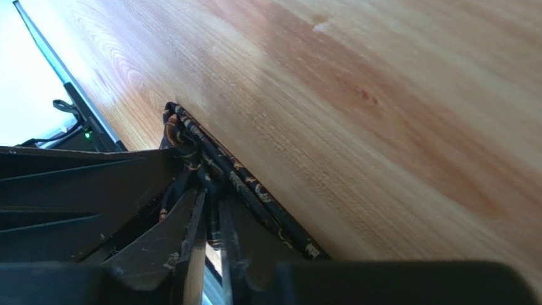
From the camera, how far is the surface at <105, 82>? -> roughly 27.7 centimeters
Find the depth of the surface at <117, 19>. -> roughly 16.1 centimeters
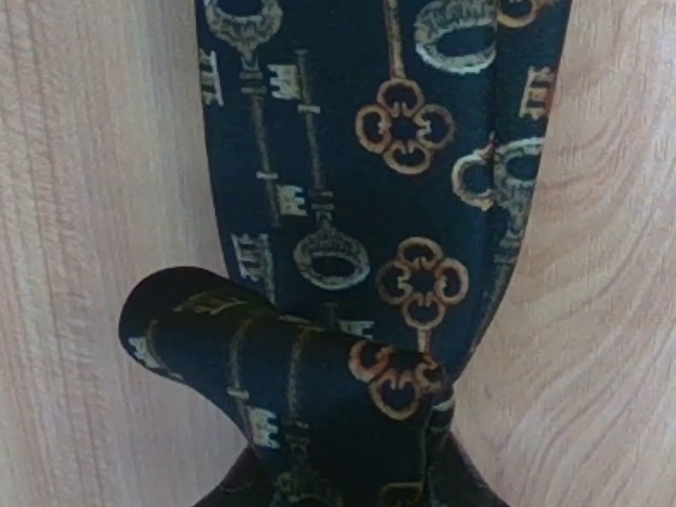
From the camera, how far is the surface at <227, 119>? -> roughly 12.6 centimeters
Find the depth of the surface at <269, 64>. -> roughly 12.1 centimeters
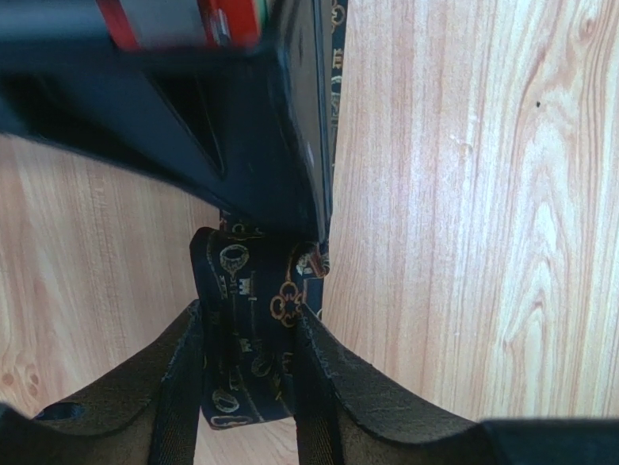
From the camera, how far is the surface at <307, 254>? -> roughly 13.9 centimeters
Find the depth of the surface at <124, 66>. -> roughly 7.2 centimeters
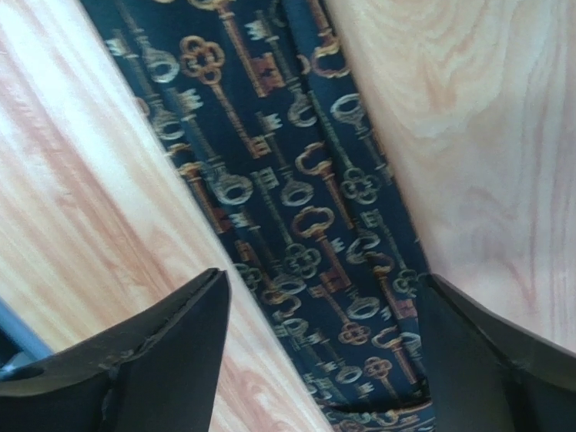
From the camera, how far is the surface at <279, 319>? -> roughly 17.4 centimeters
Find the depth of the surface at <292, 37>. -> roughly 11.7 centimeters
